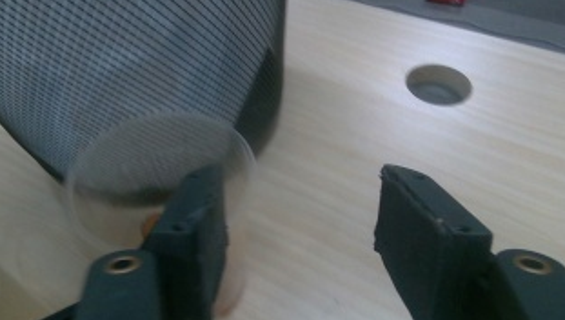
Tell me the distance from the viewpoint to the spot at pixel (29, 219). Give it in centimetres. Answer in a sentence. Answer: In camera coordinates, the spot at pixel (29, 219) has a depth of 26.2 centimetres.
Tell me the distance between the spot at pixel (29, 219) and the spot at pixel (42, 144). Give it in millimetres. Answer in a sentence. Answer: Measured point to point, the spot at pixel (29, 219) and the spot at pixel (42, 144) are 85 millimetres apart.
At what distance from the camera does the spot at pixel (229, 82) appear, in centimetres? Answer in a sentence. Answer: The spot at pixel (229, 82) lies at roughly 21.5 centimetres from the camera.
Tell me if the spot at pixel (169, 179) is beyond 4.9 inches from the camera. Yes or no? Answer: Yes.
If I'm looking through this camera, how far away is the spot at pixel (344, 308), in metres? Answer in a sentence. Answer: The spot at pixel (344, 308) is at a depth of 0.212 metres.
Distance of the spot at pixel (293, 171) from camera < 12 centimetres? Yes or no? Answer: No.
